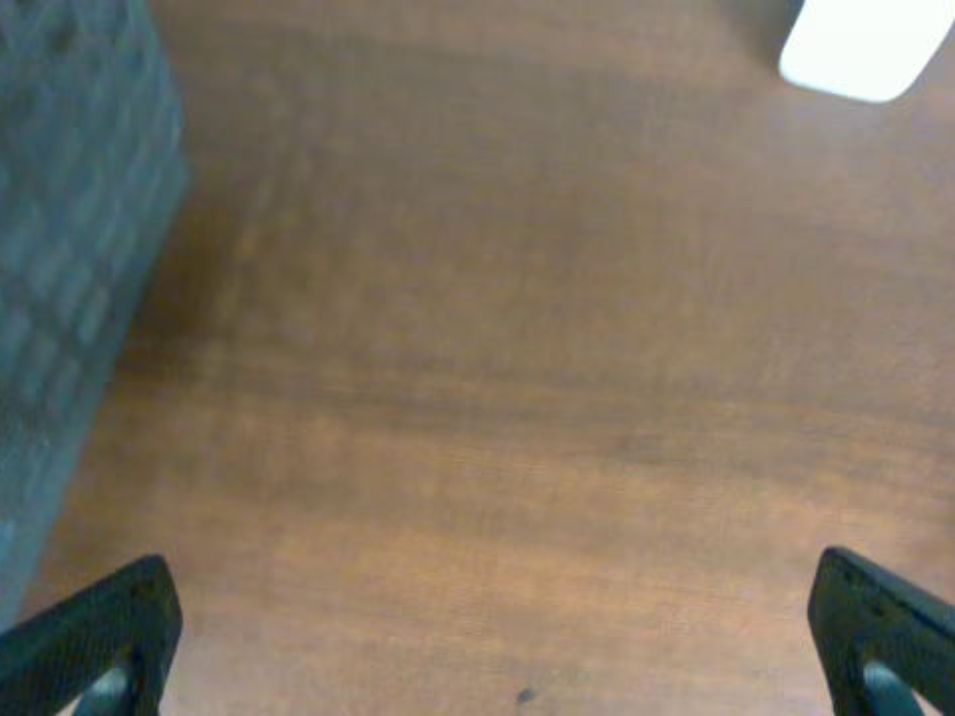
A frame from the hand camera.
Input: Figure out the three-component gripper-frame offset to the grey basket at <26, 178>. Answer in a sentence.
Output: From the current fingertip position, the grey basket at <26, 178> is reached by moving 17.2 cm to the left, 2.9 cm up and 16.8 cm forward.
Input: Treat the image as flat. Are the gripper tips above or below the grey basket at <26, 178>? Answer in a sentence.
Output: In the image, the gripper tips are below the grey basket at <26, 178>.
